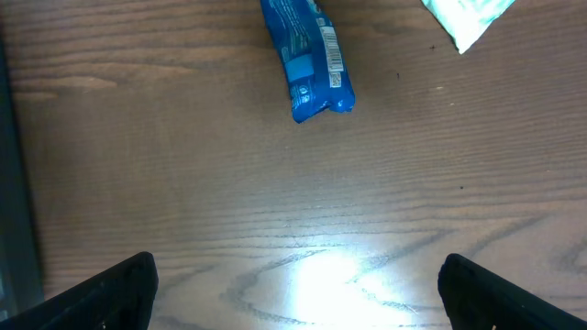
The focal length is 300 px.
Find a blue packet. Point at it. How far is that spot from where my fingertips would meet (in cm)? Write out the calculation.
Where the fingertips would meet: at (292, 271), depth ~ 9.5 cm
Blue packet: at (300, 27), depth ~ 23.2 cm
Ahead = object depth - fingertip depth = 23.2 - 9.5 = 13.7 cm
Right of the fingertips ~ 0.5 cm
Down from the fingertips ~ -14.2 cm
Distance = sqrt(ahead**2 + right**2 + down**2) = sqrt(13.7**2 + 0.5**2 + (-14.2)**2) = 19.7 cm
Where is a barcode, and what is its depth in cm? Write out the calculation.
Pixel: (328, 36)
Edge pixels: (327, 26), (336, 71)
Size in pixels = sqrt((336 - 327)**2 + (71 - 26)**2) = 46 px
Physical size ~ 3.6 cm
Distance from the camera = focal length * physical size / size in pixels = 300 * 3.6 / 46 = 23.5 cm
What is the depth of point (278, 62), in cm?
26.7
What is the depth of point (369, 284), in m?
0.277
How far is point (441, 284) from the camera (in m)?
0.096
